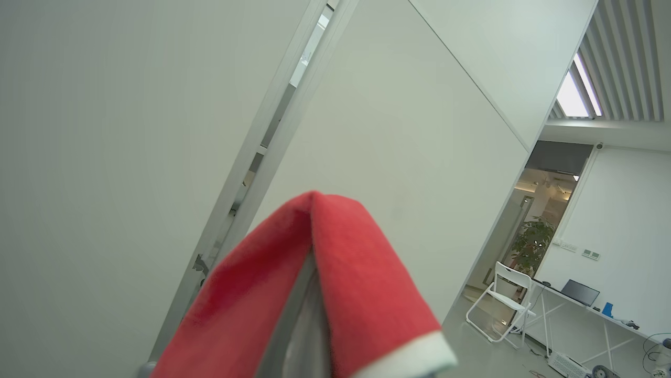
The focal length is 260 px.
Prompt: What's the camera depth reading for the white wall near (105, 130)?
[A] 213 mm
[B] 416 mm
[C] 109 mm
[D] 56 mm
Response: B

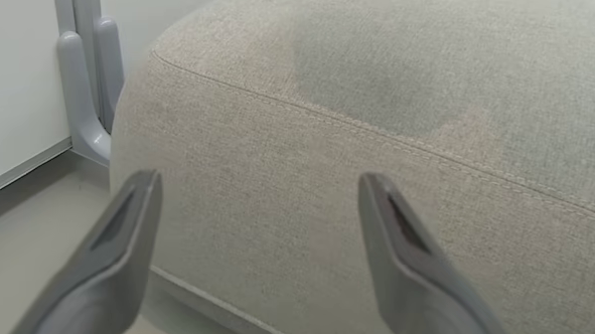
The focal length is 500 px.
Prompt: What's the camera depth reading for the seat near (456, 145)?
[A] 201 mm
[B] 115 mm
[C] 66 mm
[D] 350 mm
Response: D

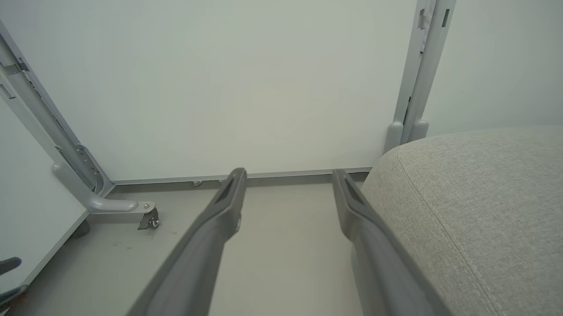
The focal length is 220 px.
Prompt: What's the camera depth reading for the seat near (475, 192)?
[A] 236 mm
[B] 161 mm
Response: A

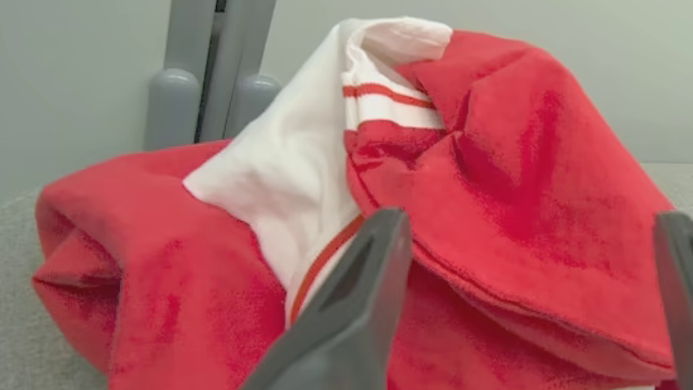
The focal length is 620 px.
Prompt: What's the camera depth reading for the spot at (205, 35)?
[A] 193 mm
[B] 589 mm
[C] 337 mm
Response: B

